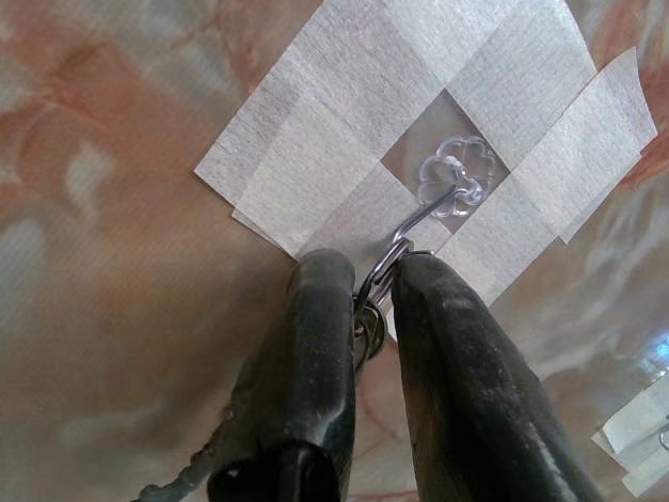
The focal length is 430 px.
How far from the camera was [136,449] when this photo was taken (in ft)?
0.42

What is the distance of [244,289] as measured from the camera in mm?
114

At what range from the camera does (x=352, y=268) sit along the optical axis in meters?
0.12

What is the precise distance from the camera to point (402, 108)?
0.10 meters

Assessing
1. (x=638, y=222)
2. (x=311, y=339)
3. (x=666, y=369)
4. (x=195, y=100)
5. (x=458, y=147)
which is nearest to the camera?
(x=311, y=339)

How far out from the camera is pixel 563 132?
122 millimetres

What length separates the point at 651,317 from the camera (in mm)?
180

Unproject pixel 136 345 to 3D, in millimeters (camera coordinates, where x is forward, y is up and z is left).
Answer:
(111, -24, 52)

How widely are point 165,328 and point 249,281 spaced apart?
0.03 meters

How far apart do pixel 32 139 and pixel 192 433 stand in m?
0.09

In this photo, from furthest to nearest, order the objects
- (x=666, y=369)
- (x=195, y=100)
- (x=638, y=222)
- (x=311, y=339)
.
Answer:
(x=666, y=369), (x=638, y=222), (x=195, y=100), (x=311, y=339)

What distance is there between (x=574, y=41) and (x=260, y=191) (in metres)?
0.09

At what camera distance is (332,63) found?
3.74 inches

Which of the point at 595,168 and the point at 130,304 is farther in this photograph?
the point at 595,168

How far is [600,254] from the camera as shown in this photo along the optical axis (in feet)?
0.49

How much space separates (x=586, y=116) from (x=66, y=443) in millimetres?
172

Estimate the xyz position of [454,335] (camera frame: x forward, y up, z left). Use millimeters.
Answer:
(66, -13, -18)

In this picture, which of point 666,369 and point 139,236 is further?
point 666,369

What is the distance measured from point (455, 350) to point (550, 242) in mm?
94

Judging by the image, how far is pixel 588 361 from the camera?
18.0 centimetres

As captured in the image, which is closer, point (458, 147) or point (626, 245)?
point (458, 147)

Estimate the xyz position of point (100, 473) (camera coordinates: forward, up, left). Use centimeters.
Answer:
(12.7, -6.6, 6.9)

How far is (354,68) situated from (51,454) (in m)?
0.13
